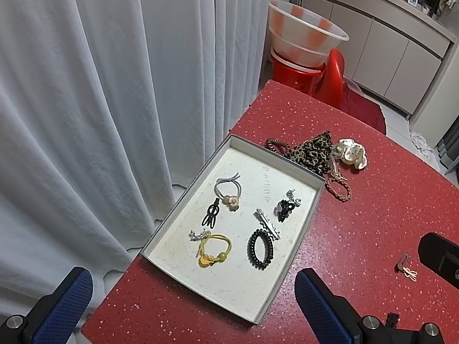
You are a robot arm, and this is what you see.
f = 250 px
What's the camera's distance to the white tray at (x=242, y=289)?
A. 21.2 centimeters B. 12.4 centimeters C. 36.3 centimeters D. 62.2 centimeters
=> C. 36.3 centimeters
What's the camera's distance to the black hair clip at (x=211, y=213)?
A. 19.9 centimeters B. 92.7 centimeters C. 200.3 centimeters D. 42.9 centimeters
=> D. 42.9 centimeters
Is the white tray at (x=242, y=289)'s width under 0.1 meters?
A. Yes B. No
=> B. No
